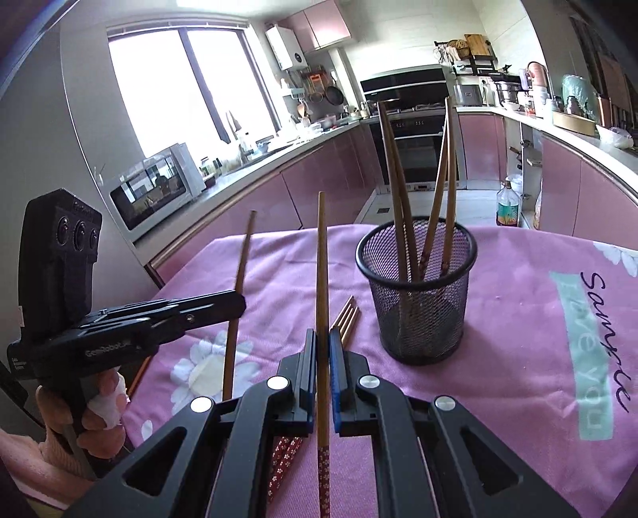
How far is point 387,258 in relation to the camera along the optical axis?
200 mm

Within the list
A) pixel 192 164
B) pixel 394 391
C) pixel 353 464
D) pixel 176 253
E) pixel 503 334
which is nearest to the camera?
pixel 394 391

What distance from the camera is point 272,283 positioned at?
0.354 m

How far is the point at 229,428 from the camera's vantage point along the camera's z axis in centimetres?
6.3

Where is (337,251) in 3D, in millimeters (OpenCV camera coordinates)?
(23, -35, 357)

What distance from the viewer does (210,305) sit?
0.451 feet

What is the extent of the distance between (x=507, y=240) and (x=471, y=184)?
2180 millimetres

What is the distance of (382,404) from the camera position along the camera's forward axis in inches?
2.62

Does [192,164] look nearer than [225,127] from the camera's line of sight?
Yes

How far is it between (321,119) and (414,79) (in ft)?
3.539

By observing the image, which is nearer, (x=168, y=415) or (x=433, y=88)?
(x=168, y=415)

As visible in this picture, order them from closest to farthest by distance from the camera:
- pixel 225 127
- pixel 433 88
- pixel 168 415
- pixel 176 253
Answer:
pixel 168 415
pixel 176 253
pixel 225 127
pixel 433 88

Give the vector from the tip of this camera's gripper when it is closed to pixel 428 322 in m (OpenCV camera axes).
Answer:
(0.074, -0.003, 0.028)

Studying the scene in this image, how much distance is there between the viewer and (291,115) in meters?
1.901

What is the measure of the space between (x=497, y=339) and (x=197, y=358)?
1.107 feet

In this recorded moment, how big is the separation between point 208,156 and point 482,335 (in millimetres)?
1592

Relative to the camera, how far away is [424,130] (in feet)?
5.800

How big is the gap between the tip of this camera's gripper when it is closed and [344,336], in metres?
0.113

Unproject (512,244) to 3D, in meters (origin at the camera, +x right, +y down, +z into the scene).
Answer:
(0.243, -0.038, 0.238)

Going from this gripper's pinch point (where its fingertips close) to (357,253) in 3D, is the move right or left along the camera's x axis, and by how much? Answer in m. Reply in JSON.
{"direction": "right", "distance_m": 0.026}

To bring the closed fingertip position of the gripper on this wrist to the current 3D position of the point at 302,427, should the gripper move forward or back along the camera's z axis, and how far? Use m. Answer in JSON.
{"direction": "back", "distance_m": 0.064}

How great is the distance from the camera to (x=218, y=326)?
313 millimetres

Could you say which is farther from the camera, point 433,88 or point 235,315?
point 433,88

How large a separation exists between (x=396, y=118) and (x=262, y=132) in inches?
47.83

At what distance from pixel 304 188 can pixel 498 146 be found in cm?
180.7

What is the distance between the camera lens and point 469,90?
138.5 cm

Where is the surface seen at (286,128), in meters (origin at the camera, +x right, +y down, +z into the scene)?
(-0.321, -1.354, 1.963)
